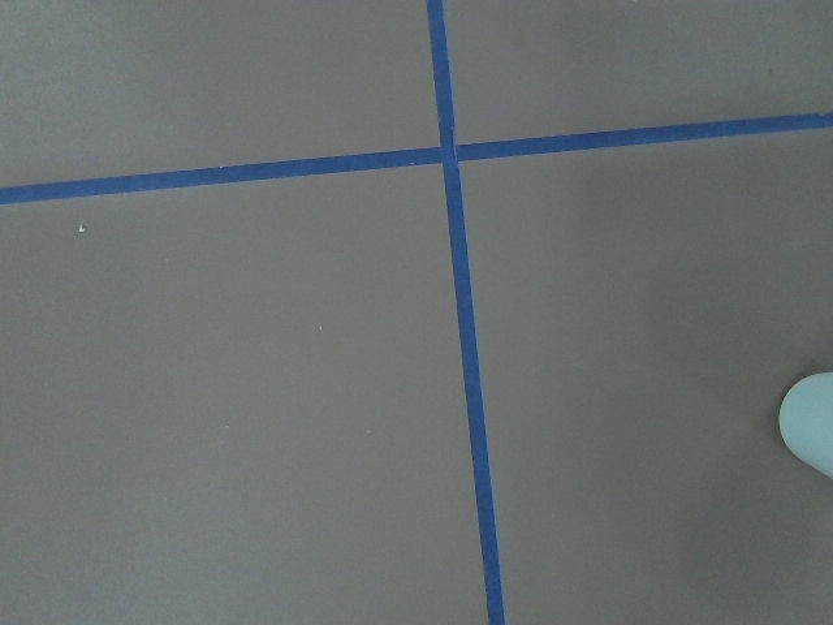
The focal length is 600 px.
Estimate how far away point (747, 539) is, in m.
0.382
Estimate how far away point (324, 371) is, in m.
0.375
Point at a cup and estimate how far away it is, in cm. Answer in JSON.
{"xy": [810, 423], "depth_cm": 35.0}
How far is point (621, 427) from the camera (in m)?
0.379
